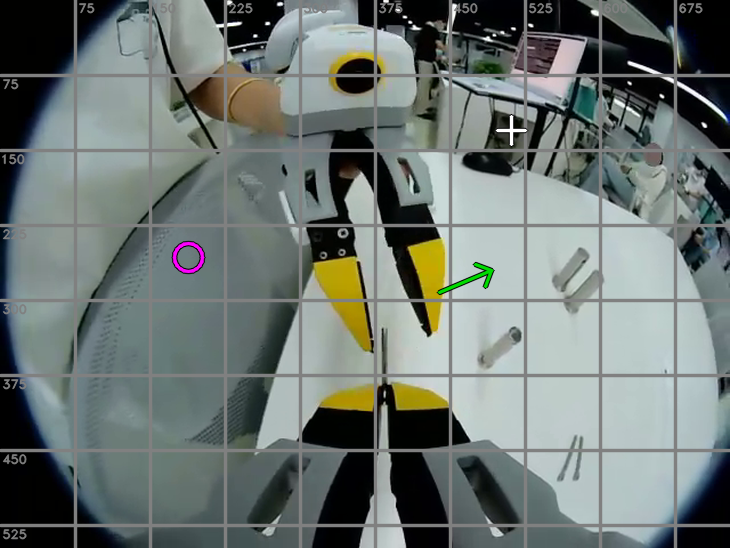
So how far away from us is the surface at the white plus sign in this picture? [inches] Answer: Approx. 70.6 inches
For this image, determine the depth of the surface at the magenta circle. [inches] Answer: Approx. 7.0 inches
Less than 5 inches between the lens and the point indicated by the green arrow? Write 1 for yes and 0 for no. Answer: 0
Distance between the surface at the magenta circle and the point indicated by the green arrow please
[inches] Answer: Approx. 13.1 inches
